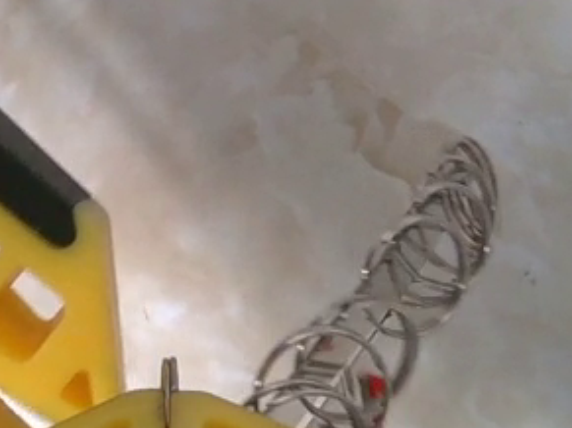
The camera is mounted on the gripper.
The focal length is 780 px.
How far into the scene is pixel x=20, y=258, counting from the camera? -> Approximately 0.098 m.
At what distance from the camera does pixel x=309, y=20 appear? -> Approximately 0.277 m.
Which one is more distant from the lens: pixel x=0, y=315 or pixel x=400, y=181? -> Pixel x=400, y=181.
distance pixel x=199, y=73 and pixel x=309, y=20 -> Approximately 0.044 m.
